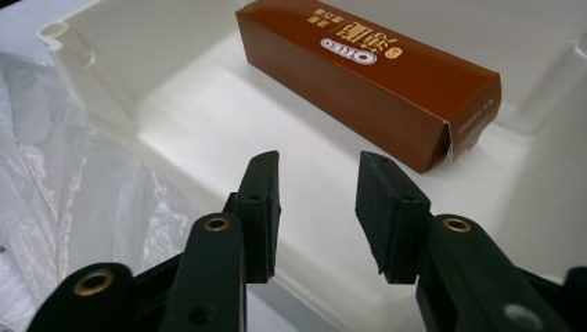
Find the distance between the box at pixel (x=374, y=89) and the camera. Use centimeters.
17.8 centimeters.
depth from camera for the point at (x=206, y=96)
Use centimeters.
25.6 centimeters.
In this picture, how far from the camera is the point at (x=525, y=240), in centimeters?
16.7 centimeters.
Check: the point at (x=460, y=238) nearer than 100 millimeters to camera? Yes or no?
Yes.
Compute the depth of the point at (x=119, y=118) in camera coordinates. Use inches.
8.9 inches.
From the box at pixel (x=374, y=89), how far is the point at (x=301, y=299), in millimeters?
126 millimeters.
